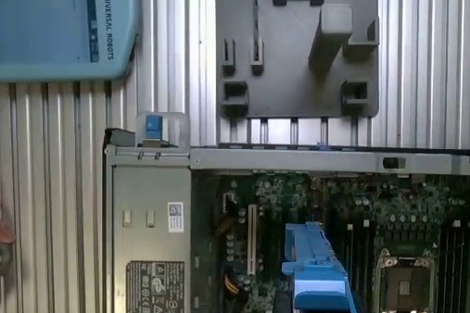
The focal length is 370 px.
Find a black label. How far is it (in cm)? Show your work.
Pixel: (155, 283)
Edges: (126, 297), (184, 297)
Apparent span = 184 − 126 = 58 px
Actual span ≈ 4.9 cm
Distance from the camera = focal length × actual span / apparent span = 370 × 4.9 / 58 = 31.3 cm
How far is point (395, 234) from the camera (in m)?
0.462
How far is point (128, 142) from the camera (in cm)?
33.1
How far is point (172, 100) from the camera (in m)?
0.464
